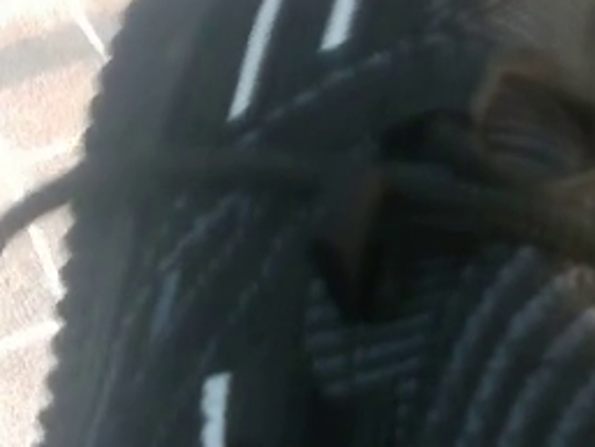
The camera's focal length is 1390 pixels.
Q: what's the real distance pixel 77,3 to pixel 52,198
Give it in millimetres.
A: About 61 mm, straight-line.
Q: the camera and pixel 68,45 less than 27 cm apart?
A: No.
